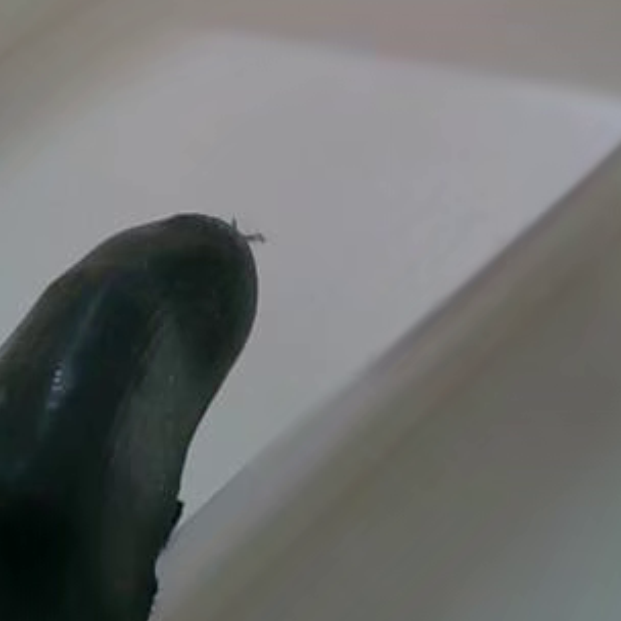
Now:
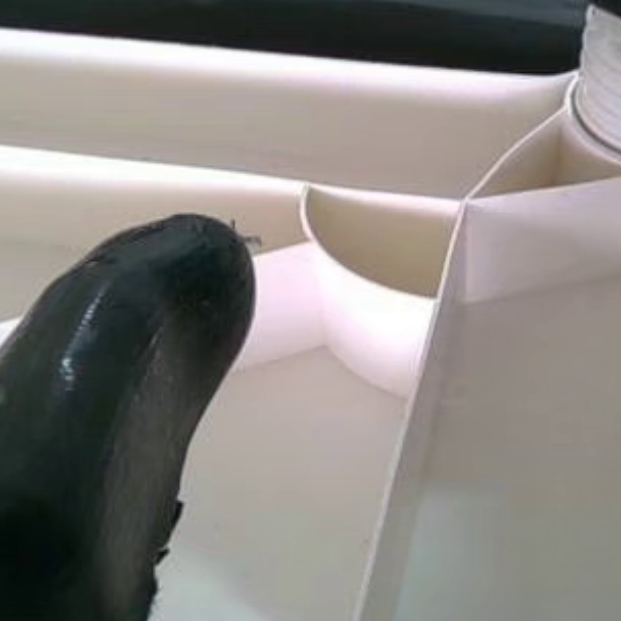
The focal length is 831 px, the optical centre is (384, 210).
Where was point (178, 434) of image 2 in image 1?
on the gripper
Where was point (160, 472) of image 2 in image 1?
on the gripper
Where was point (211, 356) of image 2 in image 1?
on the gripper
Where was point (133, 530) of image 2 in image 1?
on the gripper
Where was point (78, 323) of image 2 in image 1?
on the gripper
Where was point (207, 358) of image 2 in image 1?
on the gripper
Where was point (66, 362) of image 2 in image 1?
on the gripper
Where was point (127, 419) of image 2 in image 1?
on the gripper
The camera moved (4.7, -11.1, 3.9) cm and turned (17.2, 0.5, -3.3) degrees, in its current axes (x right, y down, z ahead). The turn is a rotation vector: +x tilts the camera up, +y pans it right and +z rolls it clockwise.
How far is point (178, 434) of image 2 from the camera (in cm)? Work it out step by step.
Same point in image 1: it moves with the camera, so can't triangulate
Depth ≈ 7.8 cm
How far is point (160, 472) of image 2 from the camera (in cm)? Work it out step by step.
Same point in image 1: it moves with the camera, so can't triangulate
Depth ≈ 7.2 cm
